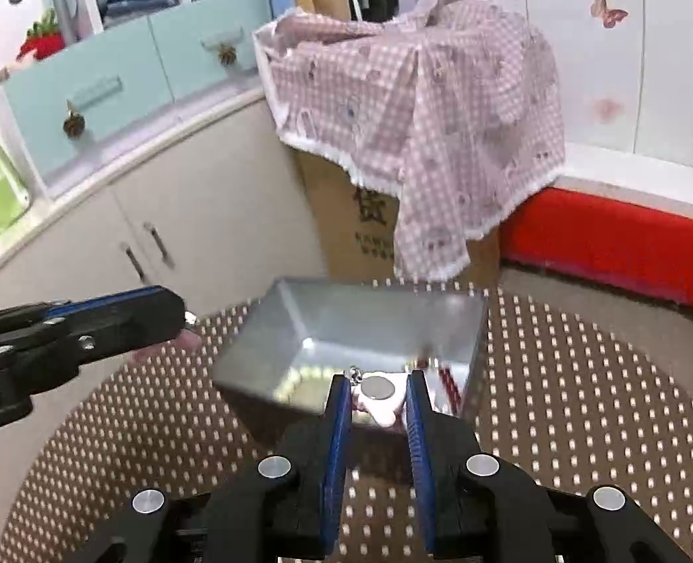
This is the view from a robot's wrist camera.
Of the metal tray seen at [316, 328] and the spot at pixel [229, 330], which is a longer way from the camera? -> The spot at pixel [229, 330]
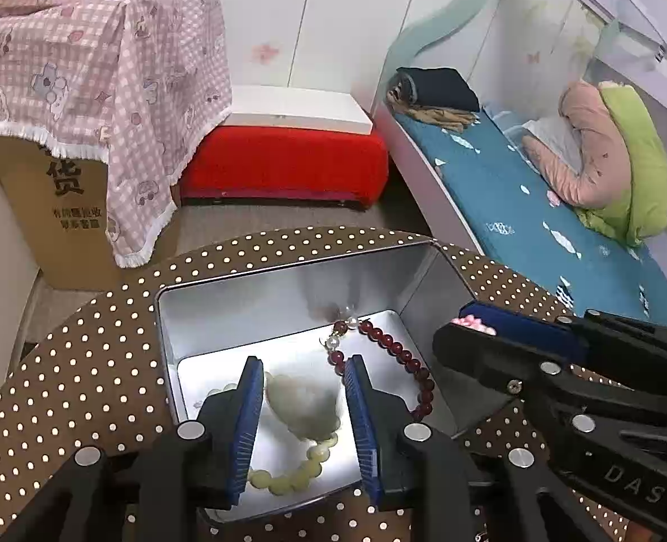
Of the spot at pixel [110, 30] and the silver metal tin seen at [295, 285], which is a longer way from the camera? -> The spot at pixel [110, 30]
